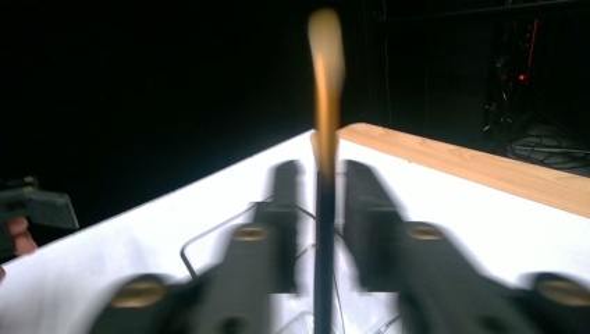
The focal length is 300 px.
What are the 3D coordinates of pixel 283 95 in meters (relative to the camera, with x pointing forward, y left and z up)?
(1.196, 0.045, 0.283)

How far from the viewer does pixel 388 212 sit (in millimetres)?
76

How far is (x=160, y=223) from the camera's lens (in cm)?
36.2

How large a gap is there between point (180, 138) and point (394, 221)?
3.388 ft

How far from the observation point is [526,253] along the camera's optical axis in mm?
227

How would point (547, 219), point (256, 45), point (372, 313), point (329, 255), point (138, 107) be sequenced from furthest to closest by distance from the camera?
point (256, 45), point (138, 107), point (547, 219), point (372, 313), point (329, 255)

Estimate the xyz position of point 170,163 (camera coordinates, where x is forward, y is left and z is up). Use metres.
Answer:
(1.023, 0.420, 0.011)

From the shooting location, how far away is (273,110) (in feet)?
3.91

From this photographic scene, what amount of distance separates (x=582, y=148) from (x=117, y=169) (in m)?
1.95

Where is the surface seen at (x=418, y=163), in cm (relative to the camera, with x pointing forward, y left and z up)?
(40.4, -16.5, 0.5)

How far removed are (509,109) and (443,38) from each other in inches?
24.12

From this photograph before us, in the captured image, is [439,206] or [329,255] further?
[439,206]

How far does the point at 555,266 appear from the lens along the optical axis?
21.3 cm

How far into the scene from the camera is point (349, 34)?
4.108 feet

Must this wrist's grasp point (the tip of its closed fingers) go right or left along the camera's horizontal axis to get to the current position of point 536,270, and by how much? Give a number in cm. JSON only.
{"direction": "right", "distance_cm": 16.3}

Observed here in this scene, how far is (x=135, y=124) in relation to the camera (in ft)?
3.05

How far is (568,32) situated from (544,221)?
1675 mm

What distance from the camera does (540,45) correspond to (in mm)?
1522

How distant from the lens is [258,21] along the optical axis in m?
1.06

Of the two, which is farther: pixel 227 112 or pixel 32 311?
pixel 227 112

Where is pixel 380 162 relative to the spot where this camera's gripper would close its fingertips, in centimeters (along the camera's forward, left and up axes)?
(27.9, -10.2, 1.3)

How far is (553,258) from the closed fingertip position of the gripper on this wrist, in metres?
0.22

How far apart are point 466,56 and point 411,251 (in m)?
1.48

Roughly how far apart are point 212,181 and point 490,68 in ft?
4.50

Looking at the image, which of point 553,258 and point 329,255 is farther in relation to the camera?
point 553,258

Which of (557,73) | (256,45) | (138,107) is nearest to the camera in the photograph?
(138,107)

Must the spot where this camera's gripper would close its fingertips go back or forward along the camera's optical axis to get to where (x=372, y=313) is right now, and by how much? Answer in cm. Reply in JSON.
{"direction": "forward", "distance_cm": 9.4}
